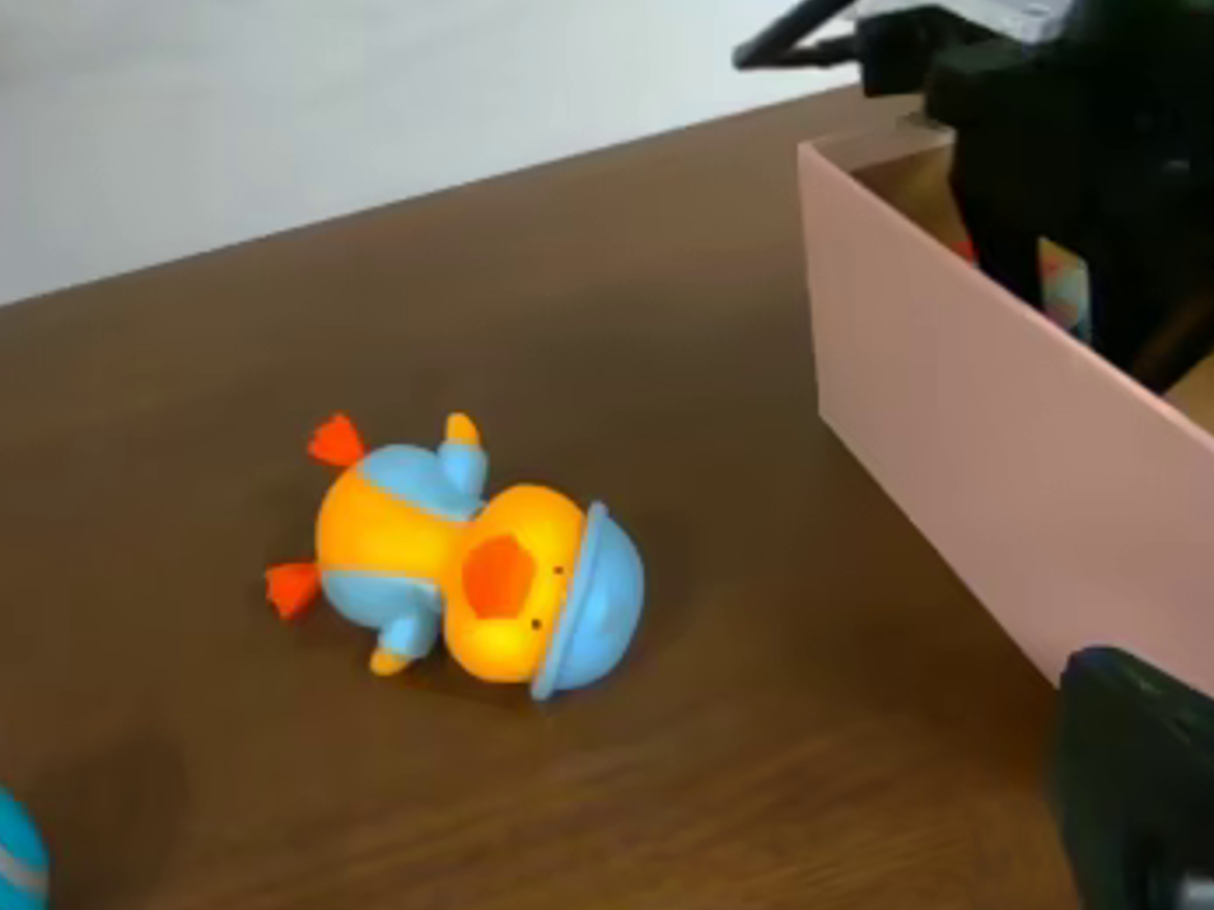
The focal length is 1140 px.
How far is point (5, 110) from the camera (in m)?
0.565
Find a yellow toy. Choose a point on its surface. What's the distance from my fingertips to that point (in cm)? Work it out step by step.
Where the fingertips would meet: at (510, 717), depth: about 9.5 cm
Yellow toy: at (505, 572), depth: about 29.1 cm
Forward = object depth - fingertip depth = 29.1 - 9.5 = 19.6 cm
Right of the fingertips: about -0.3 cm
Down from the fingertips: about 3.2 cm
Distance = sqrt(forward^2 + right^2 + down^2) = sqrt(19.6^2 + (-0.3)^2 + 3.2^2) = 19.9 cm
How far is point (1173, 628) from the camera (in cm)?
22.3
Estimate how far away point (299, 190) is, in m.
0.613
